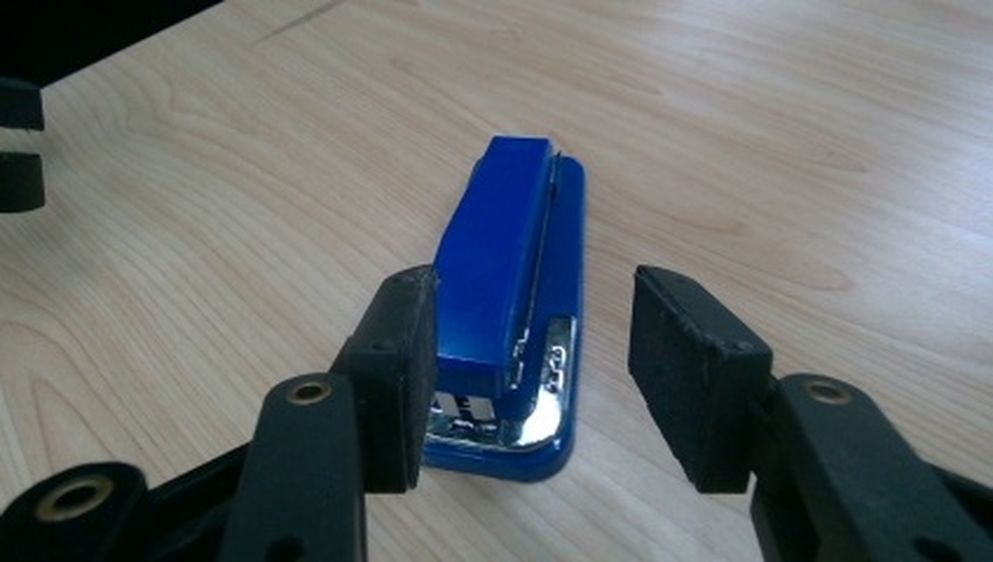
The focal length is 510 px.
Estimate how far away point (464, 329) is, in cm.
12.0
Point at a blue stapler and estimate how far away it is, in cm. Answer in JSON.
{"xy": [509, 261], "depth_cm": 13.2}
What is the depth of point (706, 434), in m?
0.074
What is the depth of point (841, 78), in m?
0.253
